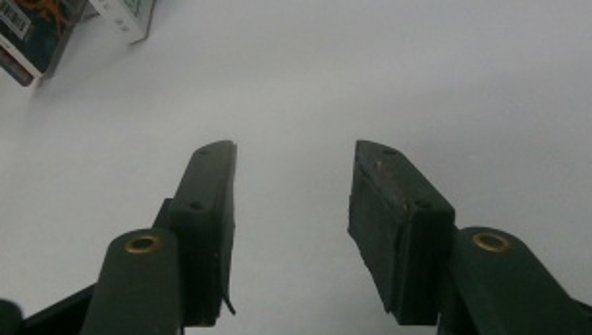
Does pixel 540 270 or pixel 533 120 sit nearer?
pixel 540 270

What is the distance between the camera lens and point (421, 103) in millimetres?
176

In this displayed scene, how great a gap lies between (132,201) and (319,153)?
0.097m

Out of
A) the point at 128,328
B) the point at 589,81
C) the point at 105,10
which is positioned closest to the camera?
the point at 128,328

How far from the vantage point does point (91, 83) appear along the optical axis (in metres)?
0.266

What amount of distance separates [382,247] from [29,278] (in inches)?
7.74

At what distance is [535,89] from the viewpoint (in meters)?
0.162

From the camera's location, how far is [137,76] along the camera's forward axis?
0.825 ft

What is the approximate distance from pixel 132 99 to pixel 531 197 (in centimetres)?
20.7

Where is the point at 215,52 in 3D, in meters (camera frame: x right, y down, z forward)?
(-0.047, -0.066, 0.236)

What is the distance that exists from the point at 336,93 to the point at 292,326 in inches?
3.98

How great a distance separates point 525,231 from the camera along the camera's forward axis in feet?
0.463

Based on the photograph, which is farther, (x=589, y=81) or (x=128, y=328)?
(x=589, y=81)

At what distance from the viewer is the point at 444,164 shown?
16.0 cm

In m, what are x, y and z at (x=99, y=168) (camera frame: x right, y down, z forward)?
(-0.109, 0.001, 0.224)

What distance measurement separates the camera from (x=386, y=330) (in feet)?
0.461

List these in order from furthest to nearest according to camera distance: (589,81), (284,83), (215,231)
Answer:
(284,83) → (589,81) → (215,231)

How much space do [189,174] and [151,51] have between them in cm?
20.2

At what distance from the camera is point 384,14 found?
205 mm

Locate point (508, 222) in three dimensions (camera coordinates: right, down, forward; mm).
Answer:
(69, 18, 144)

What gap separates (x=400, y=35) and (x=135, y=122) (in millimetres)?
148

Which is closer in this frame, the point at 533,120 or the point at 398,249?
the point at 398,249

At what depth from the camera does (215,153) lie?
3.78 inches
